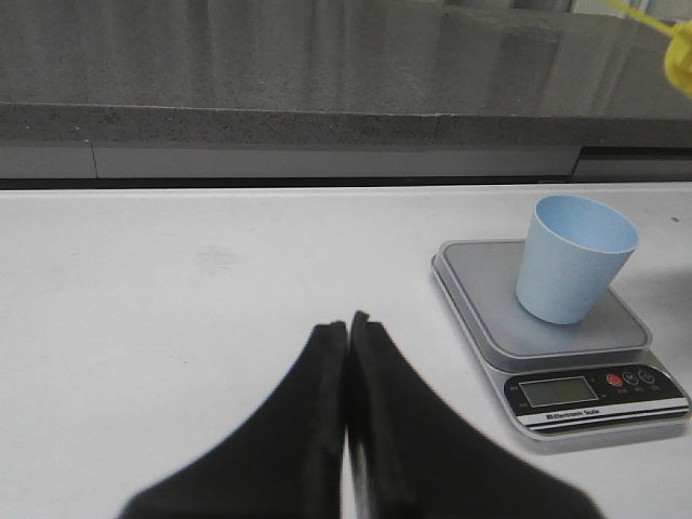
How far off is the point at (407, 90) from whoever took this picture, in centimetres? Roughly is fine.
66

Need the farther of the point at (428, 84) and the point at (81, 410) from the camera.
point at (428, 84)

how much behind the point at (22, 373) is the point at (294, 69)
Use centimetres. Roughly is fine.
30

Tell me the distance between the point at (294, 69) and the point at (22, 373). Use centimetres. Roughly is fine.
46

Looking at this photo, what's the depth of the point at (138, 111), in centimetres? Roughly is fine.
54

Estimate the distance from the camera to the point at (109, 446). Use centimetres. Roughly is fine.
34

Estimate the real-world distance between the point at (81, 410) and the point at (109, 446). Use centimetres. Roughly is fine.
4

